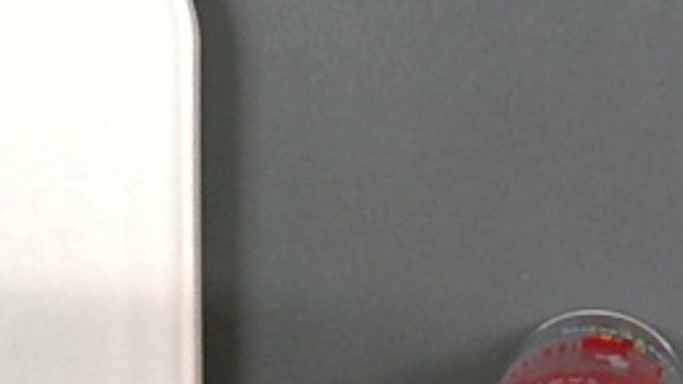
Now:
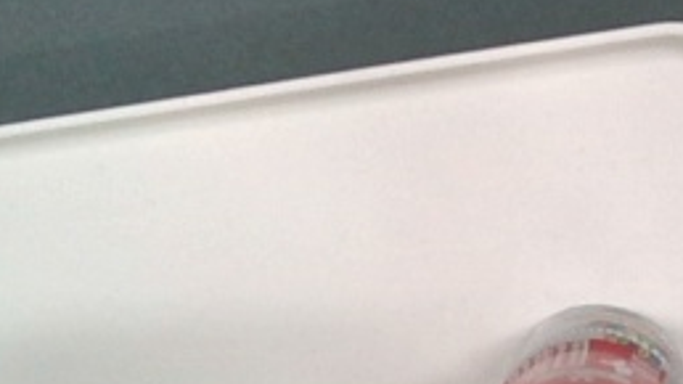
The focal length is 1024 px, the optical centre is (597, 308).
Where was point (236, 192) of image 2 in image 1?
out of view
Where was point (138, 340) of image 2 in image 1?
out of view
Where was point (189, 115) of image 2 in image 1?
out of view
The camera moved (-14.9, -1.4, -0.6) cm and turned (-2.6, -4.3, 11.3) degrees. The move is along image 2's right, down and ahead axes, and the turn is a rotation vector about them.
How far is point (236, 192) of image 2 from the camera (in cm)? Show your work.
Same point in image 1: out of view, so can't triangulate
Depth by eye ≈ 28.6 cm
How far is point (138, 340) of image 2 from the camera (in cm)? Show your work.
Same point in image 1: out of view, so can't triangulate
Depth by eye ≈ 29.5 cm
